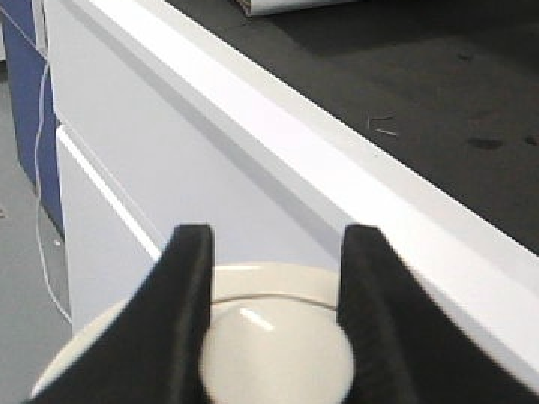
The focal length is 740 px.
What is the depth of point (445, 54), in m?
0.713
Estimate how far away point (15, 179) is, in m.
2.013
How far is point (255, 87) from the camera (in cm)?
57.5
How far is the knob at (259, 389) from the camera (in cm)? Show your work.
Real size ≈ 1.5 cm
Opposite edges: (204, 389), (347, 391)
Apparent size = √((347 - 204)² + (391 - 389)²) = 143 px
Depth = focal length × real size / apparent size = 740 × 1.5 / 143 = 7.8 cm
